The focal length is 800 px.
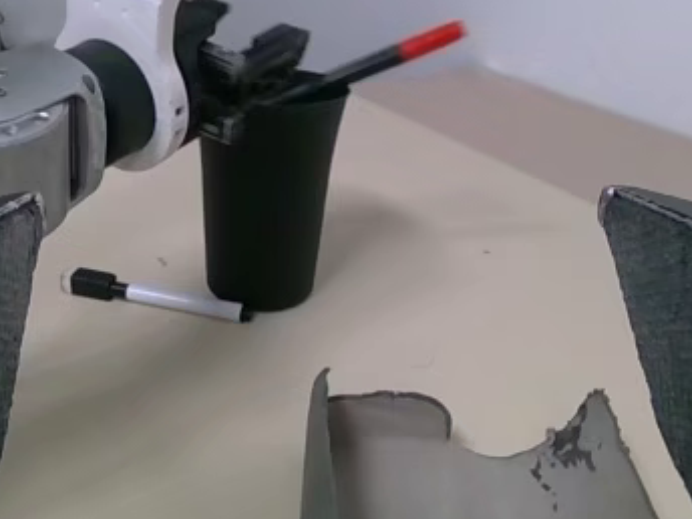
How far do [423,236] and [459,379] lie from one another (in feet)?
0.48

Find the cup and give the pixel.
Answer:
(270, 206)

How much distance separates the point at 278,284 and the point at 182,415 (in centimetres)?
9.8

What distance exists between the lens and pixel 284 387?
0.37 metres

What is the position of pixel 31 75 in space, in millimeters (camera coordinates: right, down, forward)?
(-102, -60, 244)

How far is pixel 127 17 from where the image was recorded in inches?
10.71

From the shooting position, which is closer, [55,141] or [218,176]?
[55,141]

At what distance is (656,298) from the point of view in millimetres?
94

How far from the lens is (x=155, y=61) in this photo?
27.7 cm

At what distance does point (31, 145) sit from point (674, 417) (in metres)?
0.20

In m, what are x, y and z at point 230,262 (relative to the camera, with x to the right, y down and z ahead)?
(-0.060, 0.001, 0.409)

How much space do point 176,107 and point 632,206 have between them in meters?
0.22

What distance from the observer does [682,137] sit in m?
0.71

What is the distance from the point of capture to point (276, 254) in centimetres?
41.1

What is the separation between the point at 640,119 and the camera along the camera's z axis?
74.3 cm

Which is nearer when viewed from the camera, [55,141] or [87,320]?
[55,141]

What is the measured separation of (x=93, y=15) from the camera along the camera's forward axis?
10.94 inches
